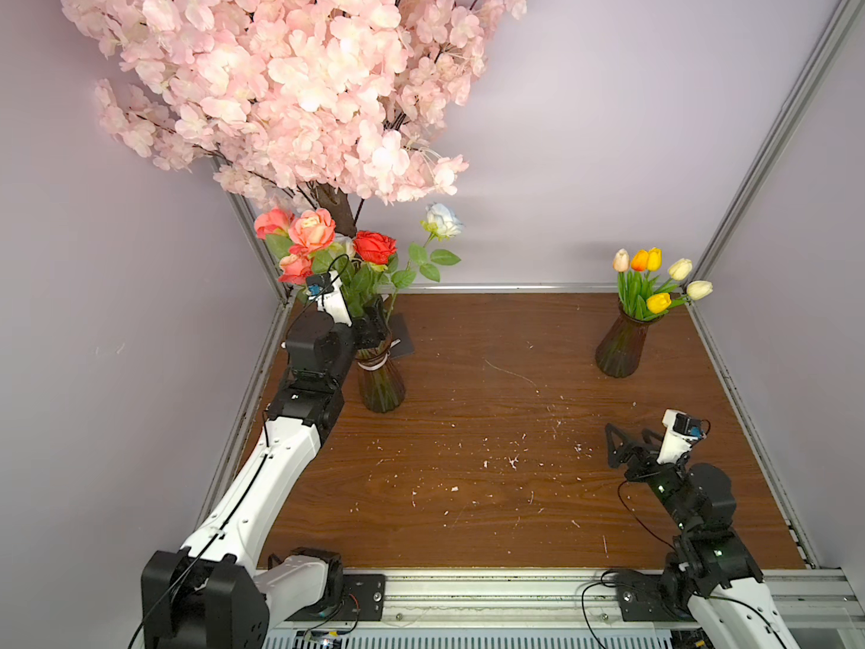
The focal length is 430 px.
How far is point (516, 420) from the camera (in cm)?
97.4
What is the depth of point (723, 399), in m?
1.006
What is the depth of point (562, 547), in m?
0.806
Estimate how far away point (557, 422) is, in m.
0.969
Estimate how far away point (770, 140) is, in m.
0.906
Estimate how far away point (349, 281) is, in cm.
75.5
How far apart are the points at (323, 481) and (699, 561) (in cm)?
68.3
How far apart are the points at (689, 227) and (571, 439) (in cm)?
62.4
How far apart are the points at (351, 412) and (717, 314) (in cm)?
104.4
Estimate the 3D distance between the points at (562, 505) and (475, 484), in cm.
17.7
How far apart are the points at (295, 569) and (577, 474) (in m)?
0.559
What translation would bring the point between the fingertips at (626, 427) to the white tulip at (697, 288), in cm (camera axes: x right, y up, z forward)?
14.4, 26.6, 1.4
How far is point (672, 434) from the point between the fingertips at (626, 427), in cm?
11.0
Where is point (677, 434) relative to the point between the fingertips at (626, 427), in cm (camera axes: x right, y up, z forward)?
4.2, 1.5, -10.9
